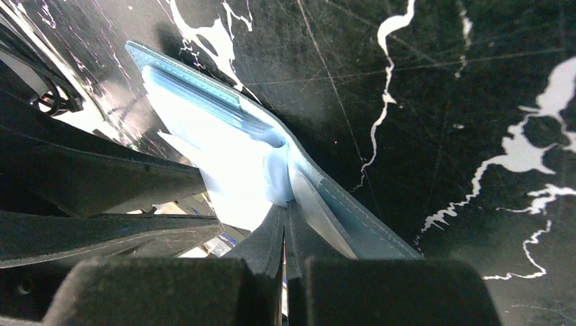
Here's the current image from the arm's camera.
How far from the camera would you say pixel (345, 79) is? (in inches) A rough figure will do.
around 3 in
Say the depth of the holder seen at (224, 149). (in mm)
around 128 mm
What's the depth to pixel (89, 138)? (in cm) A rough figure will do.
around 13 cm
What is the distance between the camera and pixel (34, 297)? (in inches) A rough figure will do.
around 4 in
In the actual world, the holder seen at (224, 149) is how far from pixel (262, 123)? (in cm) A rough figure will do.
around 3 cm
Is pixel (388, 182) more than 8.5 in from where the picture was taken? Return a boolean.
false
